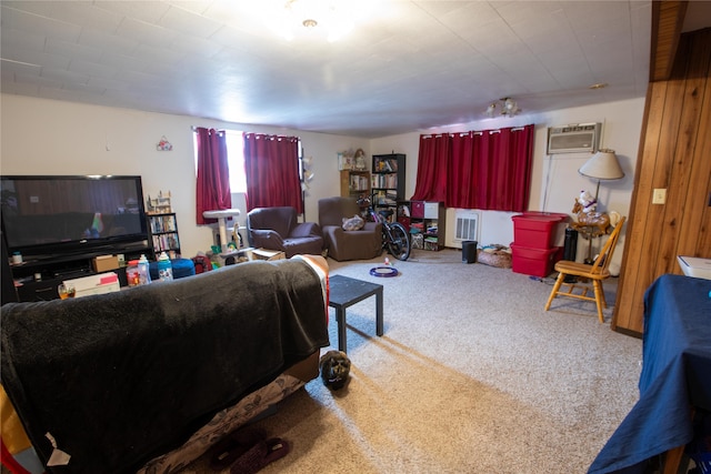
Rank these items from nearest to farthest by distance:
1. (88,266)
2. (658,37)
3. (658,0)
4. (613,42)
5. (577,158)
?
(658,0)
(658,37)
(613,42)
(88,266)
(577,158)

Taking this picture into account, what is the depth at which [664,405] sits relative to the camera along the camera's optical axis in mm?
984

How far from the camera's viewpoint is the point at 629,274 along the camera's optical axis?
2.40 metres

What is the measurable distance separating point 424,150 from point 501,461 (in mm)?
4865

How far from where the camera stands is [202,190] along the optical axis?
420 cm

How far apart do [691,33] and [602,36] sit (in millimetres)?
624

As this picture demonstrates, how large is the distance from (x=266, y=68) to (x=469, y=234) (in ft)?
13.6

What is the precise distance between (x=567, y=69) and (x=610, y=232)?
2352 millimetres

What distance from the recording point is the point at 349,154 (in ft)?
19.8

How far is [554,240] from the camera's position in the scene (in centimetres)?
434

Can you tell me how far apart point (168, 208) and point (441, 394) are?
376 cm

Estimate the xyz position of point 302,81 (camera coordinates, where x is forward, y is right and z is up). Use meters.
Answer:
(2.69, -0.46, 1.35)

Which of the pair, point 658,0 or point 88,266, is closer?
point 658,0

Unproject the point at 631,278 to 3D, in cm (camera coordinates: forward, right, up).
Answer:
(239, 213, -32)

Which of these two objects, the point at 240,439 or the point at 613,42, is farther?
the point at 613,42

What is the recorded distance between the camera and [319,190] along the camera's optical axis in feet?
18.7

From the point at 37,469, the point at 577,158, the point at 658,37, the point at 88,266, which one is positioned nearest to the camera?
the point at 37,469

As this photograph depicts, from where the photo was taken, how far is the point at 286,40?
6.30 ft

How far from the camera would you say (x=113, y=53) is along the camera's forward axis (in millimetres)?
2072

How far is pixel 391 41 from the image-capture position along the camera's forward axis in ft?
6.45

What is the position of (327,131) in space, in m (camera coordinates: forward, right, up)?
(5.48, -0.50, 1.86)

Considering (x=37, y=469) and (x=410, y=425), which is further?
(x=410, y=425)

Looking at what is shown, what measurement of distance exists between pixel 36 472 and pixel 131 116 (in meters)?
3.78
